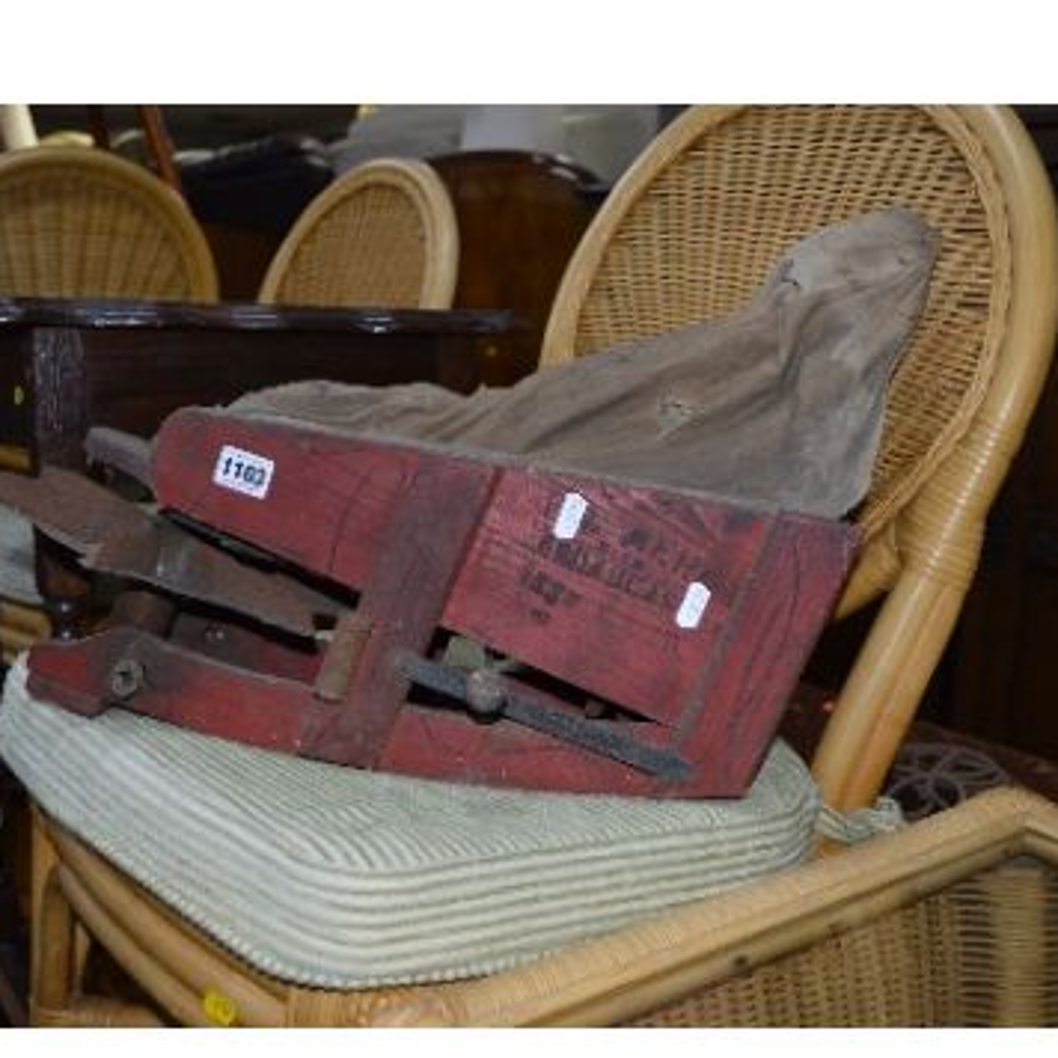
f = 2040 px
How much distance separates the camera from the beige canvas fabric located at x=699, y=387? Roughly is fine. 4 feet
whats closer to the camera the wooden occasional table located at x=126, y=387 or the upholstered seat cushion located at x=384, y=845 the upholstered seat cushion
